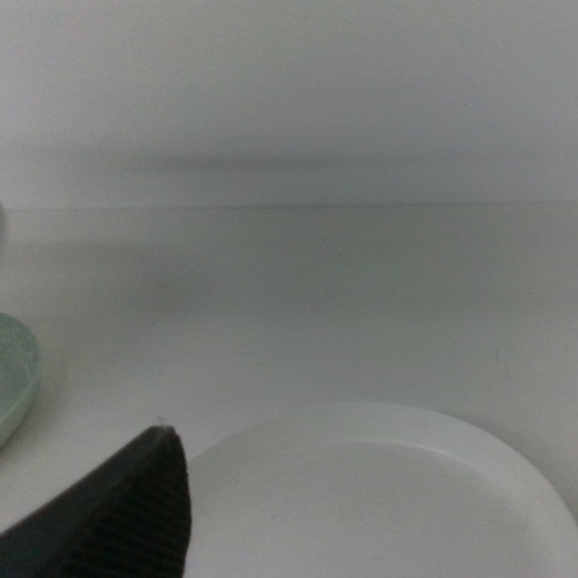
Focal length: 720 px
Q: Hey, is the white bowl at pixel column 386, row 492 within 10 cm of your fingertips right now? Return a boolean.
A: false
